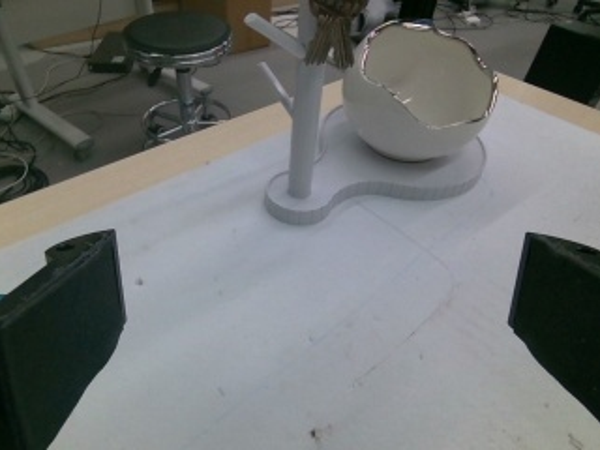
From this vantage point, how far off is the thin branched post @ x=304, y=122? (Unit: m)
~0.297 metres.
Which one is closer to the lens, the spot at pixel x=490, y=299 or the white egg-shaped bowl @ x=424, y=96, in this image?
The spot at pixel x=490, y=299.
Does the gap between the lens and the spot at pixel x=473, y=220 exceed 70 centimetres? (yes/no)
No.
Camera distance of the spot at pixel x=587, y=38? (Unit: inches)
~69.1 inches.
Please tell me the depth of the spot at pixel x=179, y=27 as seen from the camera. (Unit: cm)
~120.1 centimetres.
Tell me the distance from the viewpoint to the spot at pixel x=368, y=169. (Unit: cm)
~38.1 centimetres.
